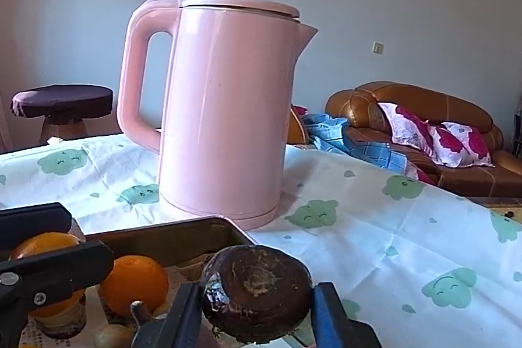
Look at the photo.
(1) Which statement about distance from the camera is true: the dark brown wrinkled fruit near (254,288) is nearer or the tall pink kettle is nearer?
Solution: The dark brown wrinkled fruit is nearer
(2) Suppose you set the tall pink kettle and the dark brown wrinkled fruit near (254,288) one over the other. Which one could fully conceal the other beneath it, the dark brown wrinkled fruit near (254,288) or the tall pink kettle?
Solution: The tall pink kettle
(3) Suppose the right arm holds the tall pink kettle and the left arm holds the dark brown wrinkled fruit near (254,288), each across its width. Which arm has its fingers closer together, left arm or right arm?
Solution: Left arm
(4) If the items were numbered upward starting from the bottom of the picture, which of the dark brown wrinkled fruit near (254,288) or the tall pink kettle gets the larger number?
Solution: The tall pink kettle
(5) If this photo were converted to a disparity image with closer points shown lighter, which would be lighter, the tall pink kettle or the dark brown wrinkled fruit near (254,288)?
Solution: The dark brown wrinkled fruit
